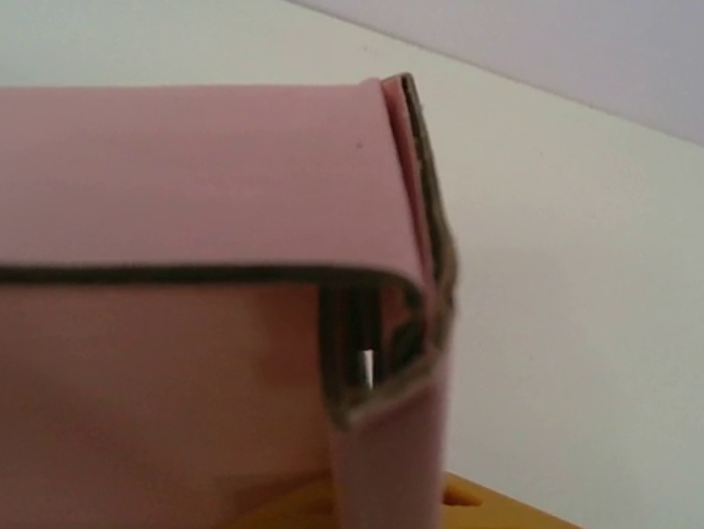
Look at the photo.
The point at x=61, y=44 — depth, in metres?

Approx. 0.384 metres

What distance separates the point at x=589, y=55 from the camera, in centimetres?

Approx. 40.7 centimetres

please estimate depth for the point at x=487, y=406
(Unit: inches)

Approx. 11.9 inches

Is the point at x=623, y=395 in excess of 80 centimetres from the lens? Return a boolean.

False

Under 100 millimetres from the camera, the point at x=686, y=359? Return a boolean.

False

